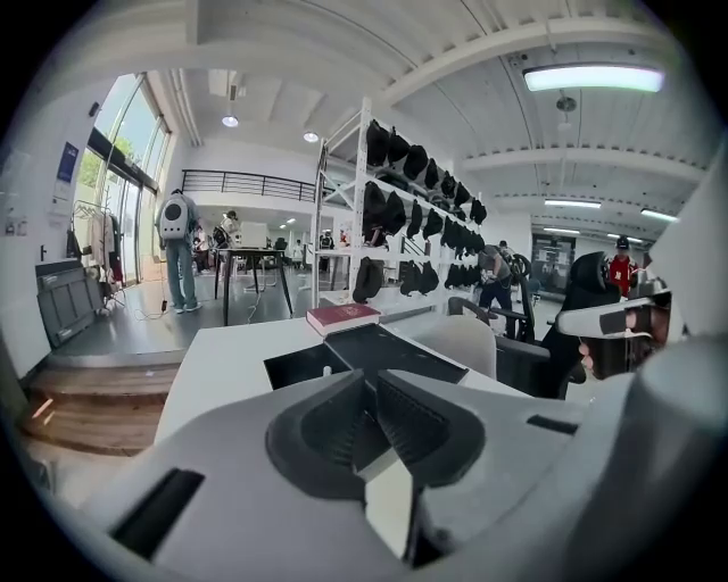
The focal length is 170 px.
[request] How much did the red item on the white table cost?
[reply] Can't tell from a photo.
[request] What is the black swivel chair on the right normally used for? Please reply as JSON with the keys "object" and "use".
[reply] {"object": "black swivel chair", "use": "sitting at a desk or table"}
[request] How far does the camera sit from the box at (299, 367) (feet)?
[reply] 1.0
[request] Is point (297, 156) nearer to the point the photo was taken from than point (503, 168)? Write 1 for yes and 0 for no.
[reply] 0
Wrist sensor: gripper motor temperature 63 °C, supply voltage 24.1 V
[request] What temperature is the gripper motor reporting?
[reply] 63 °C
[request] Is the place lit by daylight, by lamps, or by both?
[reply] Both daylight and lamps.
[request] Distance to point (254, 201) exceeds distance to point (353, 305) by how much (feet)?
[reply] 11.9
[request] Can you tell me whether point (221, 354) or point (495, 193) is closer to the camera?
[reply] point (221, 354)
